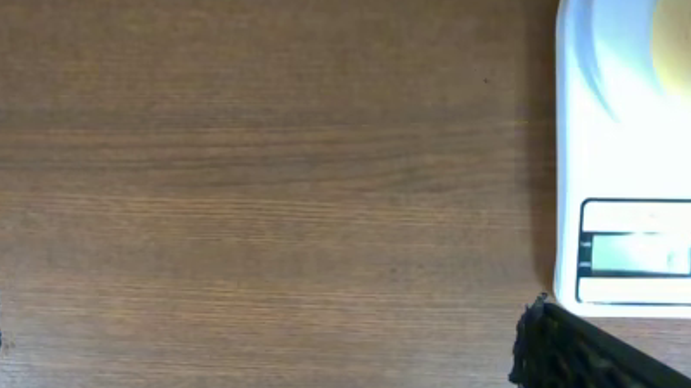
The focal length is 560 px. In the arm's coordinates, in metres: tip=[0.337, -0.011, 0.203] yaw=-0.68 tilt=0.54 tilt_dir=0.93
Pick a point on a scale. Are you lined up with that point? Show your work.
Scale: pixel (627, 25)
Where the gripper would land: (271, 225)
Error right in the image ≈ 0.174 m
Error up in the image ≈ 0.102 m
Image right, in the arm's axes = (cos(yaw), sin(yaw)) = (cos(-0.68), sin(-0.68)) = (0.778, -0.629)
Image up, in the arm's axes = (-sin(yaw), cos(yaw)) = (0.629, 0.778)
Move = error right × image right + error up × image up = 0.174 × (0.778, -0.629) + 0.102 × (0.629, 0.778) = (0.200, -0.030) m
New position = tip + move = (0.337, -0.011) + (0.200, -0.030) = (0.537, -0.041) m
Distance to move = √(0.200² + (-0.030)²) = 0.202 m
Lined up (within 0.02 m)? 0.202 ≥ 0.02, so no
